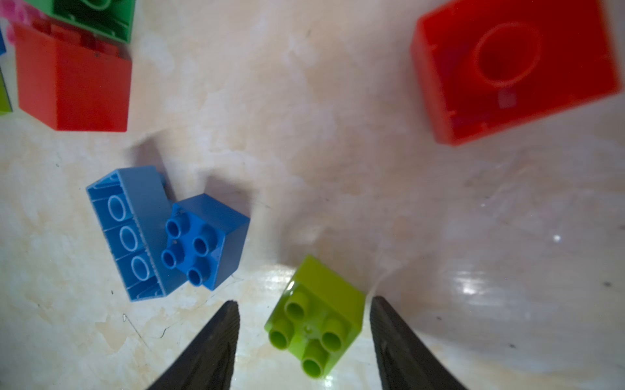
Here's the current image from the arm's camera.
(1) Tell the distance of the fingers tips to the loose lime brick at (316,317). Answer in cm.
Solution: 0.7 centimetres
